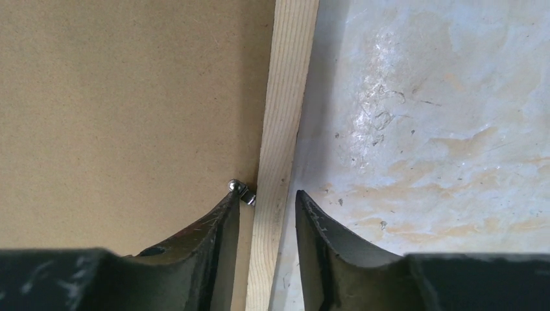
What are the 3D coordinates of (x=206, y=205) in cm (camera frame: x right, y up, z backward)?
(-3.9, -2.7, -15.9)

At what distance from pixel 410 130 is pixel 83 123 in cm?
16.1

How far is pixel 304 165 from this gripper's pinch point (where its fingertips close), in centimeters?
2.5

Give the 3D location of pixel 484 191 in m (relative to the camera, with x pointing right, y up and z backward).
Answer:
(0.109, -0.018, -0.145)

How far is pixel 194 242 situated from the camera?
0.080 meters

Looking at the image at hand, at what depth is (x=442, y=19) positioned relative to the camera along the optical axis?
4.33 inches

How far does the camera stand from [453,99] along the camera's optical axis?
125 millimetres

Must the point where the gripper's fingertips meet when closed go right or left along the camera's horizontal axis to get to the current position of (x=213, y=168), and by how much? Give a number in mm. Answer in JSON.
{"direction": "left", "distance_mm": 28}

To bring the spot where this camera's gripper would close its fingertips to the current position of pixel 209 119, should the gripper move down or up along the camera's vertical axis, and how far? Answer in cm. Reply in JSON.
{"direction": "up", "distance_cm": 3.8}

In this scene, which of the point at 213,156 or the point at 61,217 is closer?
the point at 213,156

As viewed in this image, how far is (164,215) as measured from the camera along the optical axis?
0.165 metres

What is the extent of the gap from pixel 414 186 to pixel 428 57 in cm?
6.6

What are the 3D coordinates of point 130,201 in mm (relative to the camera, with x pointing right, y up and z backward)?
(-85, -26, -162)

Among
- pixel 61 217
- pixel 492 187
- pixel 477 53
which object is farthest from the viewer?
pixel 61 217

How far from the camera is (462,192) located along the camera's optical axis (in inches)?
5.77

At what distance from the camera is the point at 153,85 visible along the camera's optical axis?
12.7 cm

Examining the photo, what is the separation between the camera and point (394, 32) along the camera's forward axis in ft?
0.375

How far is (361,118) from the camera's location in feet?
0.437

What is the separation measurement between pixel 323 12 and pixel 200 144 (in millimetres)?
82

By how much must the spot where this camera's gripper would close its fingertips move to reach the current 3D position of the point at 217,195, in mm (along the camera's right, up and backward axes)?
(-28, 0, -6)

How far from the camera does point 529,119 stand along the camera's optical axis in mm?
125

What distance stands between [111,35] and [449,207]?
185 mm

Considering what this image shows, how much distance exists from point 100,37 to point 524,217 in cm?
22.8

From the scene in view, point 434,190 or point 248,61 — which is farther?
point 434,190

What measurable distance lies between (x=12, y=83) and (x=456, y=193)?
0.229 metres

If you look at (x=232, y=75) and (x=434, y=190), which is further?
(x=434, y=190)

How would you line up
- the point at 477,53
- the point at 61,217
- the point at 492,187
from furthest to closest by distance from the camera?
the point at 61,217 → the point at 492,187 → the point at 477,53
